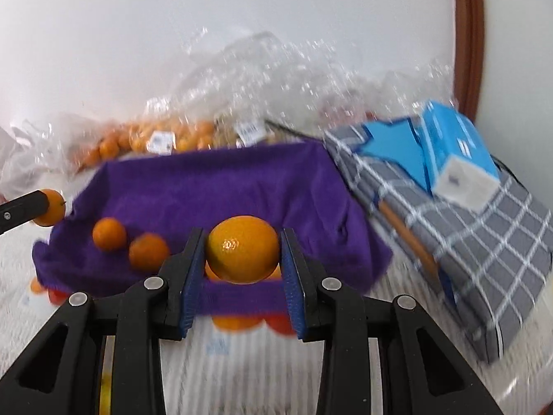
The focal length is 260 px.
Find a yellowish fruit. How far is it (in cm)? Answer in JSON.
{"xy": [243, 246], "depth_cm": 10.5}
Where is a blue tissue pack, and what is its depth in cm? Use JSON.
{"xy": [461, 170], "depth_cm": 19.5}
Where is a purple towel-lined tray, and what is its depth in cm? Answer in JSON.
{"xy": [294, 186], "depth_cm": 30.0}
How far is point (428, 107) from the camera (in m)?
0.294
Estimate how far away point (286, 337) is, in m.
0.169
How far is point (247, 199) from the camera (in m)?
0.303
